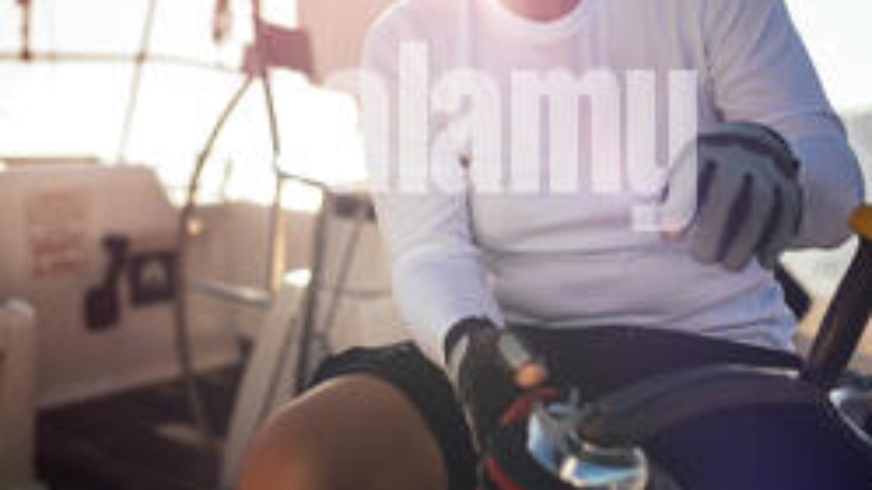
closer to viewer the black sailing glove seen at (744,197) vs the white long-sleeve shirt:
the black sailing glove
range to the dark shorts:
0.850 m
3D distance between the dark shorts seen at (719,467) and the white long-sleeve shirt seen at (558,176):
0.372 m
the point at (499,29) z-depth:
1.173 m
the point at (579,117) observed depth:
1.141 m
the point at (590,134) distance from viewpoint:
1.129 m
the point at (548,124) observed depth:
1.141 m
